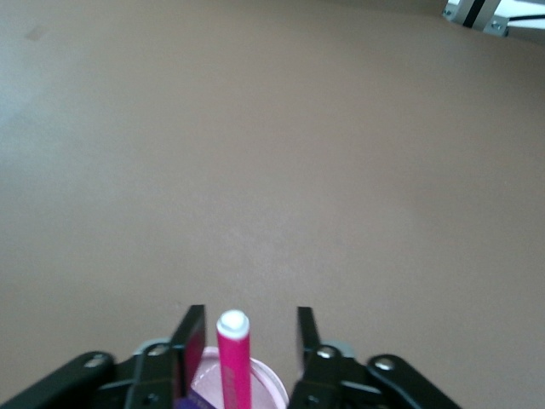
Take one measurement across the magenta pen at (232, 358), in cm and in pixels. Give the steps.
Physical size ~ 1.4 cm
Opposite edges: (220, 359), (250, 358)
Apparent size = sqrt((250 - 220)**2 + (359 - 358)**2) = 30 px
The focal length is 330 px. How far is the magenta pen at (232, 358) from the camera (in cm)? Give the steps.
Distance = focal length * physical size / apparent size = 330 * 1.4 / 30 = 15.4 cm
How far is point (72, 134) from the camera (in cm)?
38.0
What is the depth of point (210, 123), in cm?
37.1
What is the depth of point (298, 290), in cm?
28.3
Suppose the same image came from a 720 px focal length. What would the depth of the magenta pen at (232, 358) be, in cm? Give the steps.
Distance = focal length * physical size / apparent size = 720 * 1.4 / 30 = 33.6 cm
